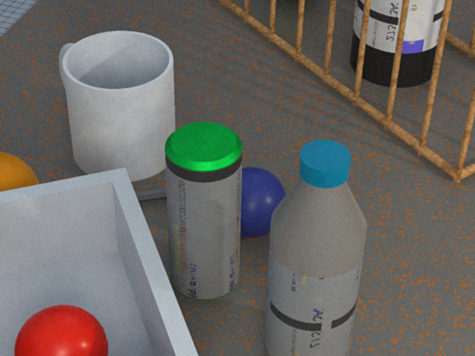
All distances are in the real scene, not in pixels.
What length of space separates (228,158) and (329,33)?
309 millimetres

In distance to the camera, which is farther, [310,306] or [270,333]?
[270,333]

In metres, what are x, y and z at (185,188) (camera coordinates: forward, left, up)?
(0.638, 0.035, -0.007)

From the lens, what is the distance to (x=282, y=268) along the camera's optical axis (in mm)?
591

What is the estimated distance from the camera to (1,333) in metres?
0.68

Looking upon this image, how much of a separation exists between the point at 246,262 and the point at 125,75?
0.721 ft

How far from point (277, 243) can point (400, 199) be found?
0.25 metres

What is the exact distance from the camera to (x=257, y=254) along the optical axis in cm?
74.9

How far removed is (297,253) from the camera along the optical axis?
573 millimetres

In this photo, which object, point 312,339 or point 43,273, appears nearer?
point 312,339

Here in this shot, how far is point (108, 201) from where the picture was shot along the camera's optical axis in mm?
710

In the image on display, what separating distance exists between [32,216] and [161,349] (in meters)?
0.15

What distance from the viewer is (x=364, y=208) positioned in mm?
793

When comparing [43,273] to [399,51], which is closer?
[43,273]

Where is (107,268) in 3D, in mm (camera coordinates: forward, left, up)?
(731, 101, -70)

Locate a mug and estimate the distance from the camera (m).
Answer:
(119, 113), 0.767 m

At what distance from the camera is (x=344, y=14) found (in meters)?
1.04

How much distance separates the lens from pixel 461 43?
0.98 meters
